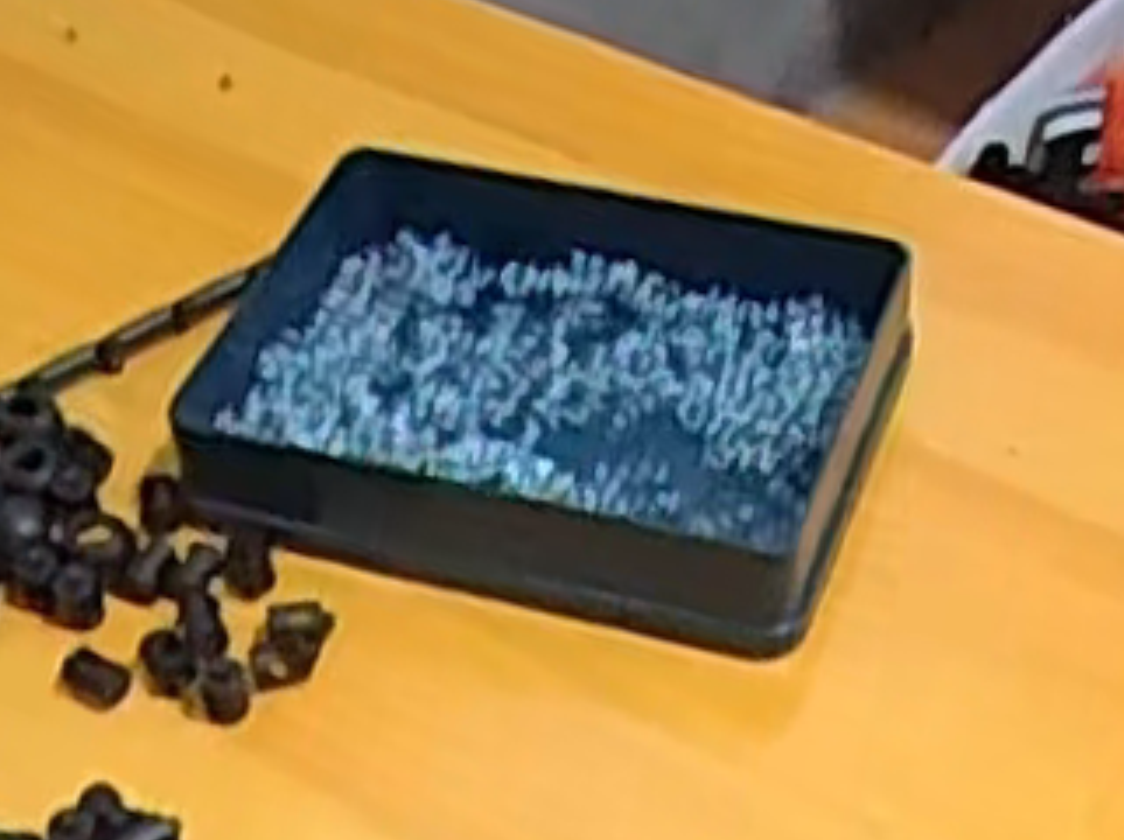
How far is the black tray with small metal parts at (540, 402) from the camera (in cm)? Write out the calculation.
Edge pixels: (233, 305), (873, 461)
Actual span ≈ 15.1 cm
Span in pixels = √((873 − 233)² + (461 − 305)²) = 659 px
Focal length ≈ 2150 px
Depth = focal length × actual span ÷ span in pixels = 2150 × 15.1 ÷ 659 = 49.3 cm
